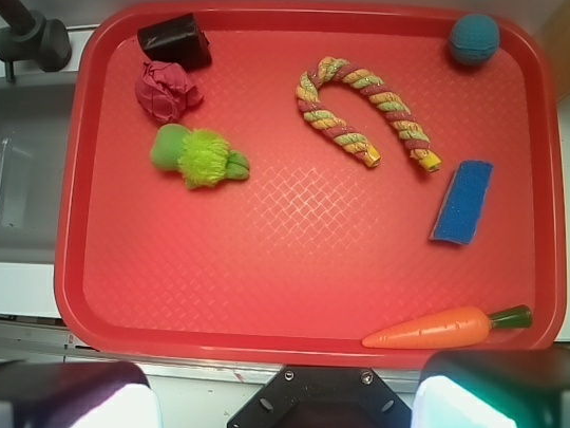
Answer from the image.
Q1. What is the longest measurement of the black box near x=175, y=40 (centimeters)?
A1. 4.9

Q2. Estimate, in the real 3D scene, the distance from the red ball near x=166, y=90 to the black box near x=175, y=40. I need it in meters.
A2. 0.040

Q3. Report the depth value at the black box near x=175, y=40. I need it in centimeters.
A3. 26.7

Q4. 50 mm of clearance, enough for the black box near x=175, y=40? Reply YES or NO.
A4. YES

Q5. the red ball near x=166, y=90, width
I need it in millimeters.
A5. 46

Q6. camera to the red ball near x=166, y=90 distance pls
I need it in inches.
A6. 10.7

